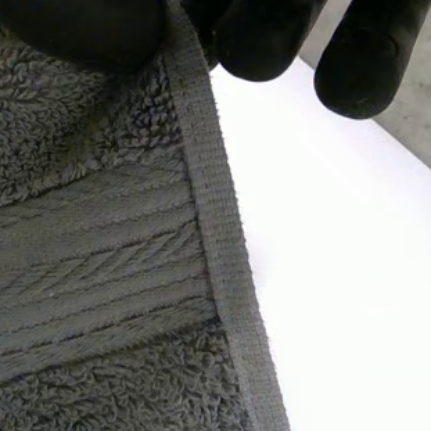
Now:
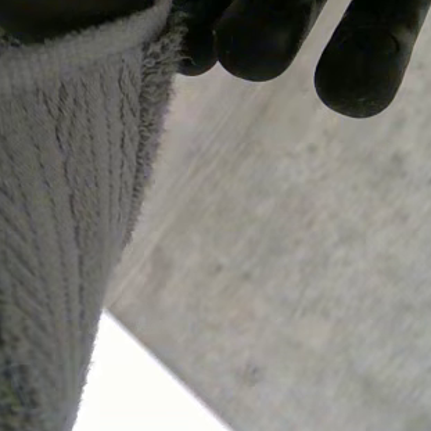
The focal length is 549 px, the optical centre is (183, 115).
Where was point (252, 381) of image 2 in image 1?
out of view
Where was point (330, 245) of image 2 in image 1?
out of view
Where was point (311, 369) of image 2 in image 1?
out of view
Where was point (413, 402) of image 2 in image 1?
out of view
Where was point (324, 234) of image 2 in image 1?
out of view
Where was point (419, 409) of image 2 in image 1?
out of view
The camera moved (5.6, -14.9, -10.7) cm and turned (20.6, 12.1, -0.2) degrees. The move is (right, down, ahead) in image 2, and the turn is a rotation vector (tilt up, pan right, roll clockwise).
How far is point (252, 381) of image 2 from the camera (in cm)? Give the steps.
Match in image 1: out of view, so can't triangulate
Depth ≈ 69.3 cm
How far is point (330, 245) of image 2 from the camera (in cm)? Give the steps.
Match in image 1: out of view, so can't triangulate
Depth ≈ 68.7 cm
